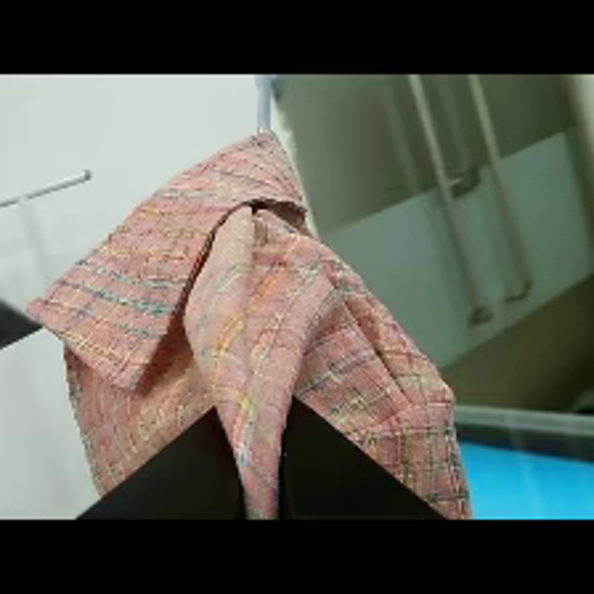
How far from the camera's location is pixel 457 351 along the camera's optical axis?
1.286 metres

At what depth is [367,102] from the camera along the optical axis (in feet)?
3.765

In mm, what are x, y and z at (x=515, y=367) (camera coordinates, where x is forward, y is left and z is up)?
(1300, -551, -81)

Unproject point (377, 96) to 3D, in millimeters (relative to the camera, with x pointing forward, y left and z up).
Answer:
(1148, -226, 440)

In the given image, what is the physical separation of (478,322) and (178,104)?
2.463 ft

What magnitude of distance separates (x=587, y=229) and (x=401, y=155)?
1.408 feet

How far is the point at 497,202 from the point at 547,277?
0.653 ft

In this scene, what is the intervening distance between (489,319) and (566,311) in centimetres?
17.2

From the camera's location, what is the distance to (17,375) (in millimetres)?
923

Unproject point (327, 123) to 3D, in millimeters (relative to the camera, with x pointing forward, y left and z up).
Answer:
(1146, -131, 389)

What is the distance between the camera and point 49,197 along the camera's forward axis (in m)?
0.914

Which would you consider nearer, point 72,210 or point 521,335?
point 72,210

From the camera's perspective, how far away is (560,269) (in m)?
1.282

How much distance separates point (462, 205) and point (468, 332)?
0.871 ft

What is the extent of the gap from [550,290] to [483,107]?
0.411 metres

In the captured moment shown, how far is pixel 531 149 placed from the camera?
3.948ft

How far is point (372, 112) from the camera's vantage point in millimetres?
1155

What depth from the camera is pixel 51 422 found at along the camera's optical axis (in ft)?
3.095

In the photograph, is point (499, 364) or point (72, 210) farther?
point (499, 364)

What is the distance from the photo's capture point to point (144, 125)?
96.4 centimetres
